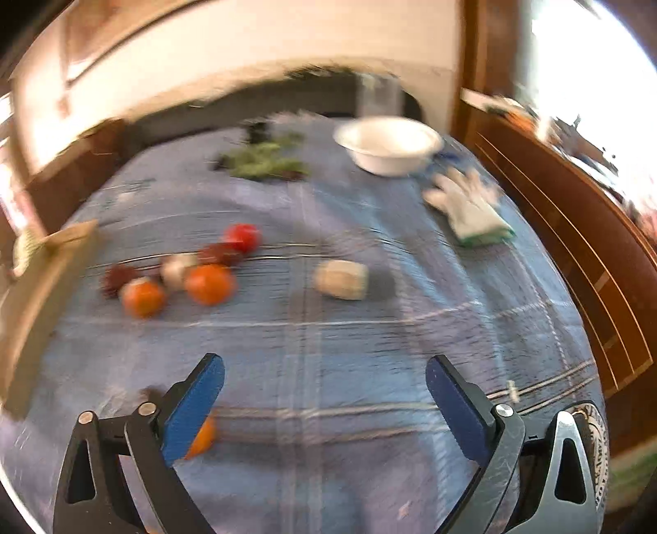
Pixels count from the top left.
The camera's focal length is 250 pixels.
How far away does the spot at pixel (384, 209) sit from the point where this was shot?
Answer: approximately 10.4 inches
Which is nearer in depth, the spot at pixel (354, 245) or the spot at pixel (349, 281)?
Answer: the spot at pixel (349, 281)
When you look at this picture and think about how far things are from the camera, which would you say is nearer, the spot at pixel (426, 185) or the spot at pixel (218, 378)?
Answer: the spot at pixel (218, 378)
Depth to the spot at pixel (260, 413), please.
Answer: approximately 5.1 inches
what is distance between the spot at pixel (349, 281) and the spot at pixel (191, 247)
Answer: approximately 6.9 inches
